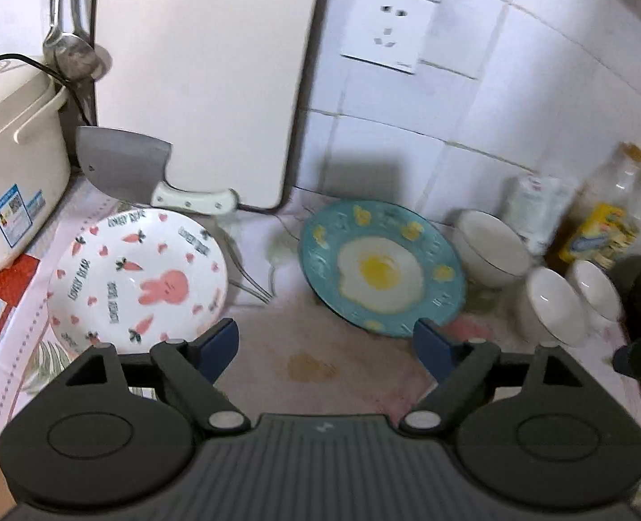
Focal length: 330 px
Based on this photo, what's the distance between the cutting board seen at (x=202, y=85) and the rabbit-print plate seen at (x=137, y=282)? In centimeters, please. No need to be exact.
23 centimeters
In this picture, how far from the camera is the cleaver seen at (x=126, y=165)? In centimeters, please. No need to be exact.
38 centimeters
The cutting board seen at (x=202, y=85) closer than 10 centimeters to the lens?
no
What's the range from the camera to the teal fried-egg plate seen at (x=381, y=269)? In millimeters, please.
411 millimeters
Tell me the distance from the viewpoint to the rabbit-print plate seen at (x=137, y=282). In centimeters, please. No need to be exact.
33 centimeters
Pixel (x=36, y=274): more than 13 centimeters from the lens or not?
yes
